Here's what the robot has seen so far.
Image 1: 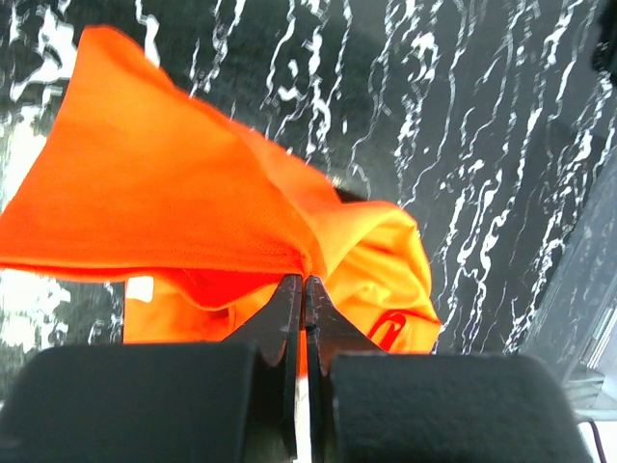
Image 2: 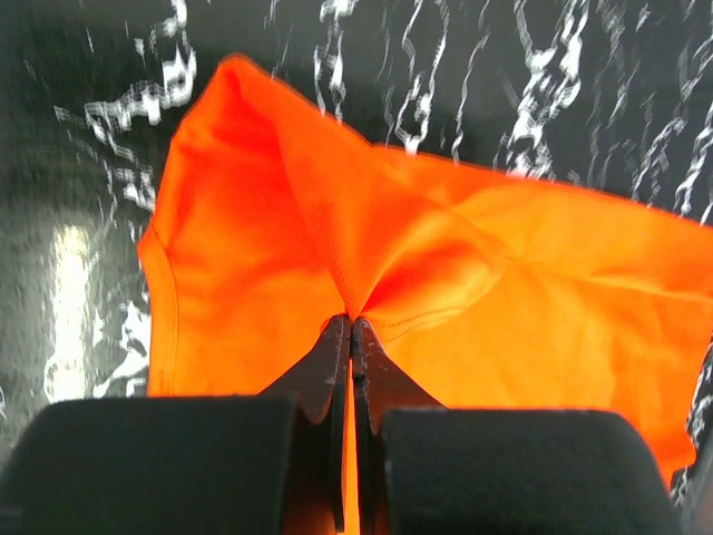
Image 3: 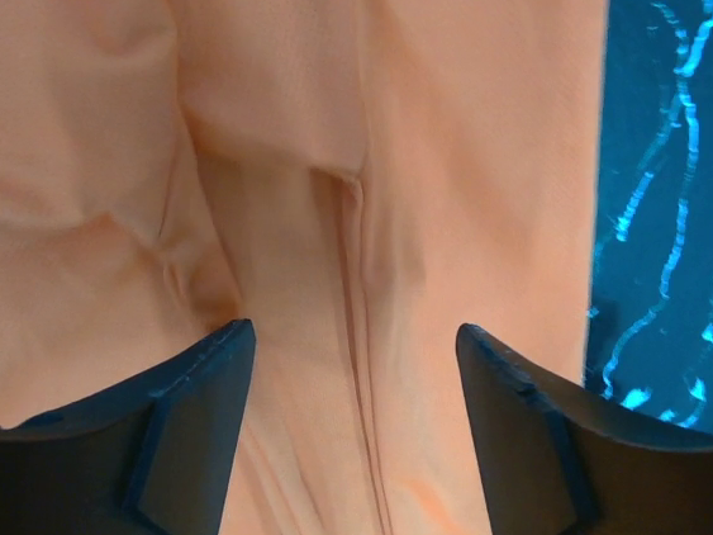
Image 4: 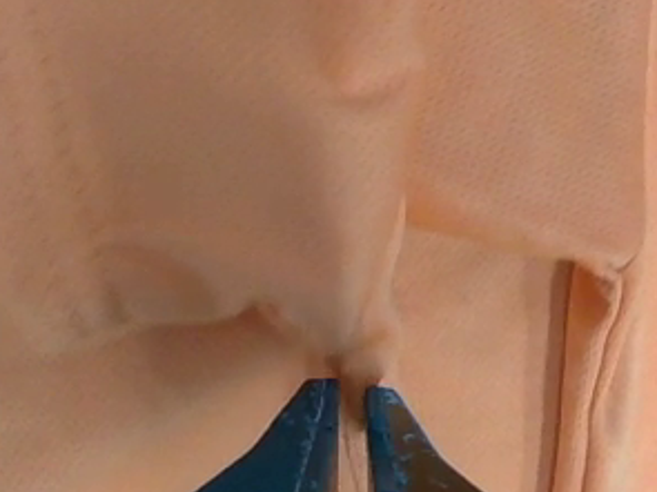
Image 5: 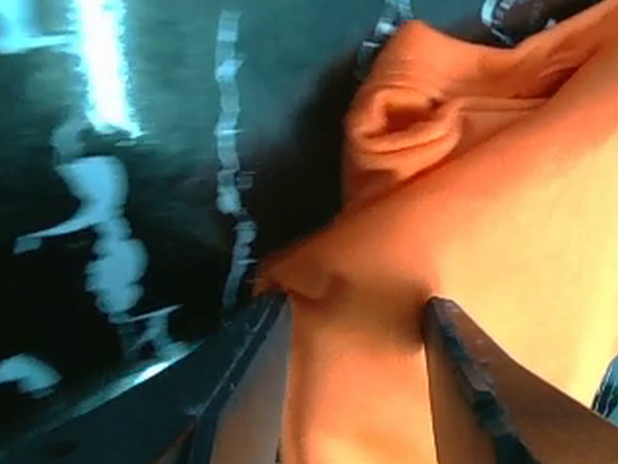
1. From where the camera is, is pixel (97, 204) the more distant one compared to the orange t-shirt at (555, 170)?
no
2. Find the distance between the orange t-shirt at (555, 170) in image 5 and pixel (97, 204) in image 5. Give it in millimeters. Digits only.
108
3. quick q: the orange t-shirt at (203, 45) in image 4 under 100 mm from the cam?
no
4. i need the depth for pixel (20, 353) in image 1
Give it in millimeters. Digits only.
277
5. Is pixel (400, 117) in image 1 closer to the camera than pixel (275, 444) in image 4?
no
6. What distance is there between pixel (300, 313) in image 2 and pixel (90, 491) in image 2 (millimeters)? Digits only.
249
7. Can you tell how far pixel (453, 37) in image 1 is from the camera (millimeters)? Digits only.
370
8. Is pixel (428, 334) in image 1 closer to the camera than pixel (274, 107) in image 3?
no
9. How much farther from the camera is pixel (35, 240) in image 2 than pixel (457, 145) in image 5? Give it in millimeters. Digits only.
58
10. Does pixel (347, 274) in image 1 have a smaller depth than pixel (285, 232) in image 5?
no
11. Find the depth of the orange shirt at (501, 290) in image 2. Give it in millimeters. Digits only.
347
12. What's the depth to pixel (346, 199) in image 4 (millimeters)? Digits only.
136
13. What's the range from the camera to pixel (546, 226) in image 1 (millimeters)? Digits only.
522
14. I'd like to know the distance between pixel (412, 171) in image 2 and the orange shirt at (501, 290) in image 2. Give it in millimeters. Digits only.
128
